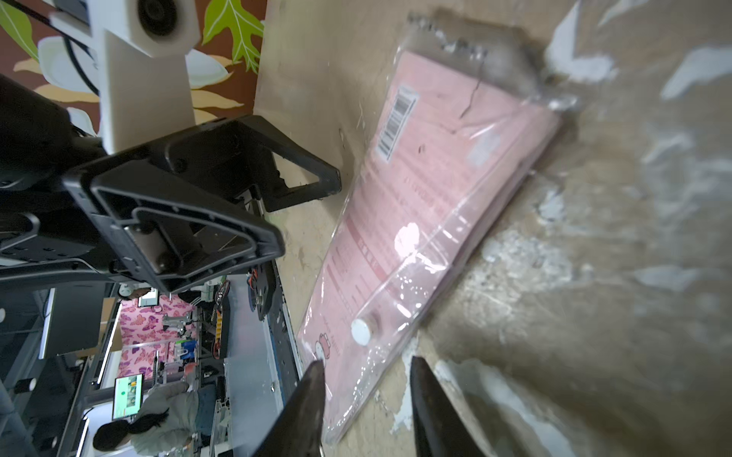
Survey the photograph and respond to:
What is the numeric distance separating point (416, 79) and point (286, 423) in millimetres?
125

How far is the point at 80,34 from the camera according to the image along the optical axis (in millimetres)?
112

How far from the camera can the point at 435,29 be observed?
115 millimetres

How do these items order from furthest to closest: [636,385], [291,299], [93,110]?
[93,110] > [291,299] > [636,385]

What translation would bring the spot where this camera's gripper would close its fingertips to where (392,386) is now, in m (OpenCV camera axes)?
(0.014, 0.026, 0.037)

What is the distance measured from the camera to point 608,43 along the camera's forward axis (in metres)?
0.06

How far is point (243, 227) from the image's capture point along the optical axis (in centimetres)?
12.0

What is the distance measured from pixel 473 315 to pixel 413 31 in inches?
4.94

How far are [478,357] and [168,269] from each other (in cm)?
15.4

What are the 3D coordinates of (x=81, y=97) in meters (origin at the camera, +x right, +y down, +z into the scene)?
(-0.483, -0.208, 0.438)

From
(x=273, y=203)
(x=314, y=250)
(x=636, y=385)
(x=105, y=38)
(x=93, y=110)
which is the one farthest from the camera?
(x=93, y=110)

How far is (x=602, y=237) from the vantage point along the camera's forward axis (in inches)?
2.53

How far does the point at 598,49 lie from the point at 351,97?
0.446 feet

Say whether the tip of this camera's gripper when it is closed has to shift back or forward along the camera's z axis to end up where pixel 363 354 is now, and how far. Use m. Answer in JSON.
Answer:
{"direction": "forward", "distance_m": 0.043}

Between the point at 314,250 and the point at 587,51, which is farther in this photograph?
the point at 314,250

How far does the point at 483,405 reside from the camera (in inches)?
3.52

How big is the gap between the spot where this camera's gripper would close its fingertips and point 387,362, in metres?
0.04

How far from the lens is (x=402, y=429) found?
0.12 m

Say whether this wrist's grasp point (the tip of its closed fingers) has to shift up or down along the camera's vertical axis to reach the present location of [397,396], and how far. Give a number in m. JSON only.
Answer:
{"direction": "down", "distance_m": 0.029}

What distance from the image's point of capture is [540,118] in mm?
77

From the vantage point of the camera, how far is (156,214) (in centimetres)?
12.3

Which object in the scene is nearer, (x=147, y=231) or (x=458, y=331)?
(x=458, y=331)

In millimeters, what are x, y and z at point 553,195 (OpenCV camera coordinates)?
(54, -9, 74)

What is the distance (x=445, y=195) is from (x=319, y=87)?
0.18m

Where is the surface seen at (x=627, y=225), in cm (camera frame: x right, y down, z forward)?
(6.2, 0.0, 6.1)

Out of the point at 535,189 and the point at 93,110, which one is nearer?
the point at 535,189

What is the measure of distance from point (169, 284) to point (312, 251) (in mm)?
107
